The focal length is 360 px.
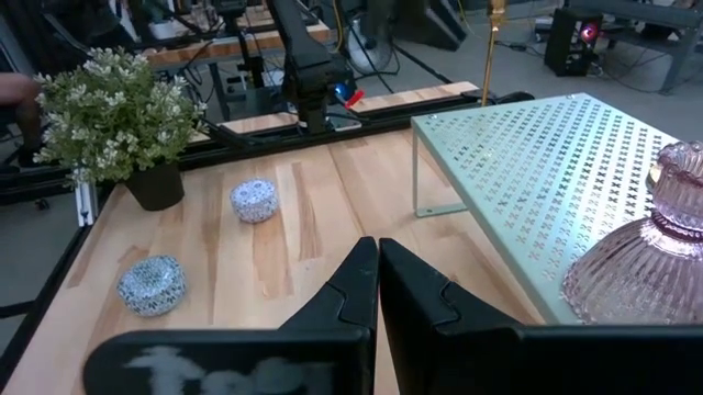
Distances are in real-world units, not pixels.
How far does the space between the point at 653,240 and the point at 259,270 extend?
36.3 cm

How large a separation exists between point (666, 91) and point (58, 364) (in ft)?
11.899

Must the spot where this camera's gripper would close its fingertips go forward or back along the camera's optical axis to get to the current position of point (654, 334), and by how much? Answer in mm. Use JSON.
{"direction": "back", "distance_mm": 74}

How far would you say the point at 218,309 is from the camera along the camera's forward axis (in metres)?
0.380

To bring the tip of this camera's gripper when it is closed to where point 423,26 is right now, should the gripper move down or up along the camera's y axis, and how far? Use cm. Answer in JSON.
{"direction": "up", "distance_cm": 20.3}

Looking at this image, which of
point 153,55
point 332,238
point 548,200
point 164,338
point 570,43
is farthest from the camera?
point 570,43

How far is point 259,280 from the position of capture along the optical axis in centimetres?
40.9

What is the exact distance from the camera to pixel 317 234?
1.529 ft

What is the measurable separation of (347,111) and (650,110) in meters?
2.707

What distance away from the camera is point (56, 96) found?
429 millimetres

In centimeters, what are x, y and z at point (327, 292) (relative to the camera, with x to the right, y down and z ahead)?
(-0.4, 1.9, 7.1)

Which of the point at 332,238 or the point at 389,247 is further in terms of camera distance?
the point at 332,238

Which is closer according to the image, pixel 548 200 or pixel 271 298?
pixel 548 200

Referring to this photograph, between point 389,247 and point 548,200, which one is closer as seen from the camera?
point 389,247

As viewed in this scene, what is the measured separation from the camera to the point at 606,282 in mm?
179

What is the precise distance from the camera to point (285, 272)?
0.416 m

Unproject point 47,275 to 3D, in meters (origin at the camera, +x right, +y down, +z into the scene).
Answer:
(-0.391, 0.105, 0.458)

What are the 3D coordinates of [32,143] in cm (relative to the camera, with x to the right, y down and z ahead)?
(-204.5, -33.4, 227.7)

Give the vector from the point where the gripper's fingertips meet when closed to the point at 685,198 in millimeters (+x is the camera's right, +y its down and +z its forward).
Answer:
(127, -17, 36)

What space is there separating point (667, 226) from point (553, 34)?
366.8 centimetres

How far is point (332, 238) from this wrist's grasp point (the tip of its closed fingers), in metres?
0.350

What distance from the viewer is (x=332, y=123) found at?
68.7 cm

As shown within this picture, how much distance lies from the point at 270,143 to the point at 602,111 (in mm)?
493

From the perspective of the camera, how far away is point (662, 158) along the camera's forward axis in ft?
0.490

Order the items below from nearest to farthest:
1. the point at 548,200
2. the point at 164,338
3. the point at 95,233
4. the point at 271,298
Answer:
the point at 164,338 < the point at 548,200 < the point at 271,298 < the point at 95,233

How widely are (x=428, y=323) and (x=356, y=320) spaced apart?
0.013 meters

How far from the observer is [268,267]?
1.395ft
